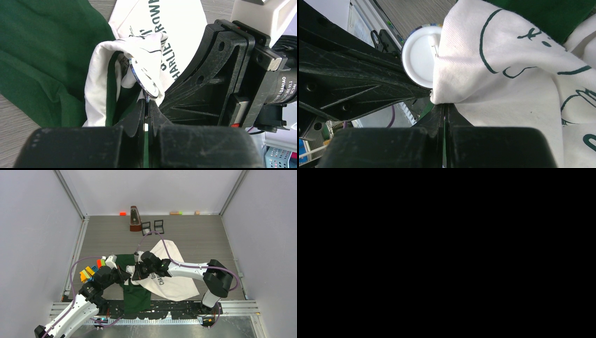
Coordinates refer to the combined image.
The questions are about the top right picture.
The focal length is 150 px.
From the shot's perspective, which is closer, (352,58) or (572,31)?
(352,58)

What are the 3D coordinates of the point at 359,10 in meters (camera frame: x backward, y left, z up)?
(-0.452, 0.268, 0.225)

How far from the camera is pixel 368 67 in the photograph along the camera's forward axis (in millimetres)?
101

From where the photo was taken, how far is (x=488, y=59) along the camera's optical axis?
9.0 cm

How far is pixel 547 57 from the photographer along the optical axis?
0.085 metres

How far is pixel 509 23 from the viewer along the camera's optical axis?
0.317 ft

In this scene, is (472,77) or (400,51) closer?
(472,77)

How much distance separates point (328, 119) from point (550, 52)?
16.9cm

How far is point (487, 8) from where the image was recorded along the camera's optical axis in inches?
4.02

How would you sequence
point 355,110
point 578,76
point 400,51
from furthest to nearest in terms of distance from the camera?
point 400,51
point 355,110
point 578,76

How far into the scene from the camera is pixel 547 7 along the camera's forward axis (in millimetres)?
156

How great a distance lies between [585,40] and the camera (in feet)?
0.459

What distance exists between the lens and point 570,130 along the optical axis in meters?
0.166

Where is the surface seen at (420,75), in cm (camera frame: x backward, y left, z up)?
(-10.5, 1.9, 0.6)

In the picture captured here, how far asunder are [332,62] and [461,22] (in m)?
0.084

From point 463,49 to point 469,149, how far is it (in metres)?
0.071

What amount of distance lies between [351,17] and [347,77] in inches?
20.29
